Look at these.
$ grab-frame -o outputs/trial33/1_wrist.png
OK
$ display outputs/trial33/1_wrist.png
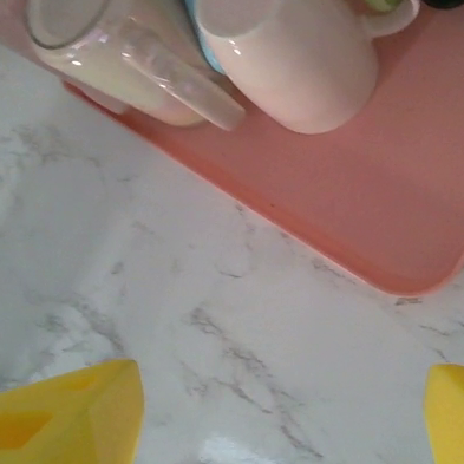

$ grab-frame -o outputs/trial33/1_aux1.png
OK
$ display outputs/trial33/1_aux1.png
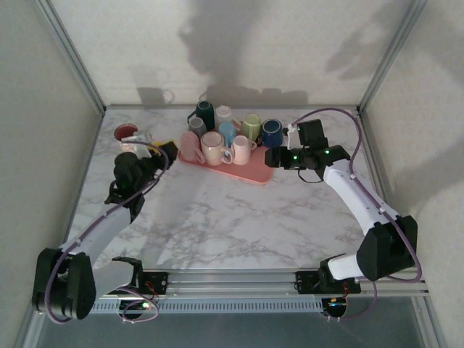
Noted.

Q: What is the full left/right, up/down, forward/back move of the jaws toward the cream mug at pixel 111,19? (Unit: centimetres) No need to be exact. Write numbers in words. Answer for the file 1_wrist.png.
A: Nine centimetres to the left, six centimetres up and nineteen centimetres forward
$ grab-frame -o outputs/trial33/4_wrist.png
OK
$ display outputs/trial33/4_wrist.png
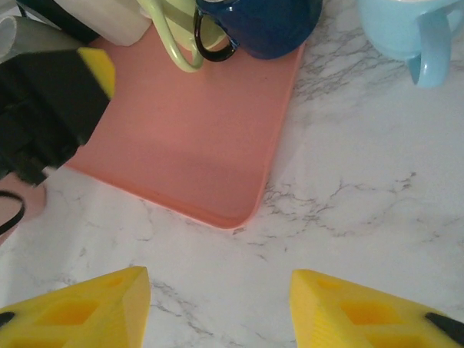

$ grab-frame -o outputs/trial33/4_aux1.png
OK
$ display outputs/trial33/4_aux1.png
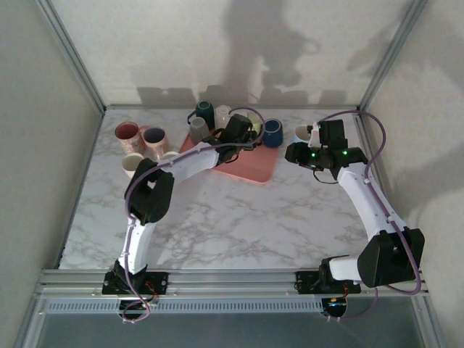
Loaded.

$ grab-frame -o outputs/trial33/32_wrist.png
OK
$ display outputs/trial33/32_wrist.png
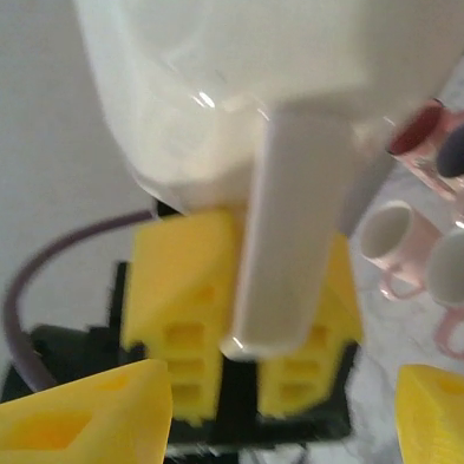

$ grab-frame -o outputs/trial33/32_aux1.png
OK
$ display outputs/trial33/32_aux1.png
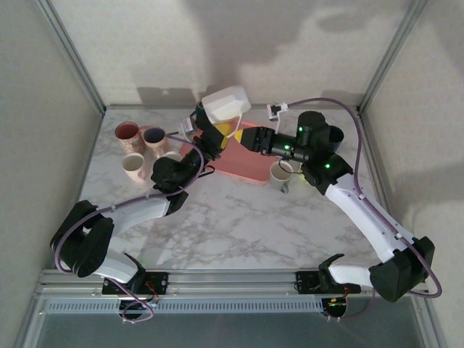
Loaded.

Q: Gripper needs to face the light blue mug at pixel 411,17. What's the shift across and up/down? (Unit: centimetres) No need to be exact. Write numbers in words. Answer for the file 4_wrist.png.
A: Eleven centimetres to the right and eight centimetres up
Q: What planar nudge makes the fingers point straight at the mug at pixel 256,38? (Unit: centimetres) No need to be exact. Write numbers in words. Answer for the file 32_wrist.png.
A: Zero centimetres to the left and seven centimetres up
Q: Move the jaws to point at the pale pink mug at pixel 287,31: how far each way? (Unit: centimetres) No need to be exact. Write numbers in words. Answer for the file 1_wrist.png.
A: Zero centimetres to the right and six centimetres up
